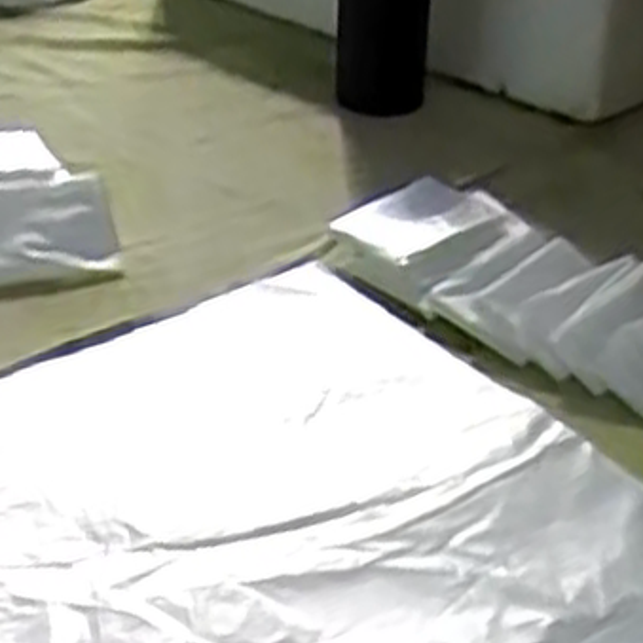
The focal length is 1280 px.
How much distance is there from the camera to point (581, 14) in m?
0.94

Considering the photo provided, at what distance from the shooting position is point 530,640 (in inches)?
19.34

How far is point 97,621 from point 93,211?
302 millimetres

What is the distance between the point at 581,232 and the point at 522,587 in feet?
1.24

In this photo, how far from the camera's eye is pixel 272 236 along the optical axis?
0.78 metres

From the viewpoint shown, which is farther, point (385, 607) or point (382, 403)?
point (382, 403)

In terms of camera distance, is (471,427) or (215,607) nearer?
(215,607)

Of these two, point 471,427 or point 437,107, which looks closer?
point 471,427

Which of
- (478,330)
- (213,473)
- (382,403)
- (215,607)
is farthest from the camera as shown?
(478,330)

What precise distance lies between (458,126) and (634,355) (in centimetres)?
33.1

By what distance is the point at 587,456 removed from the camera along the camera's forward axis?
1.906 ft

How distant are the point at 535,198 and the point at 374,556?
0.39 metres

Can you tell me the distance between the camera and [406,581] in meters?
0.52

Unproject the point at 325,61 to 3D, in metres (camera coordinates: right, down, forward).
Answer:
(0.004, -0.197, 0.994)

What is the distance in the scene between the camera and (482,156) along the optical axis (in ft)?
2.88

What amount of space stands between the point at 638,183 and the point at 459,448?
0.37 metres

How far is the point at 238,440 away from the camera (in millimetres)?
571

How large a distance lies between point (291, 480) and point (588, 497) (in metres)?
0.13

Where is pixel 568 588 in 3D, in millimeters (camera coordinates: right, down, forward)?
(101, 109, 513)

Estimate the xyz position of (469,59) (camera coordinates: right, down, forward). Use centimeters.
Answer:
(11.1, -19.5, 97.3)

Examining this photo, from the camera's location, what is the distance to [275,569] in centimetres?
51.9

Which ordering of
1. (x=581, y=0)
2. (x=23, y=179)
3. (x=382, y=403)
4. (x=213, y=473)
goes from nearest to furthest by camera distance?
1. (x=213, y=473)
2. (x=382, y=403)
3. (x=23, y=179)
4. (x=581, y=0)

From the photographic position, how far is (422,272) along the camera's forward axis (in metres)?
0.72
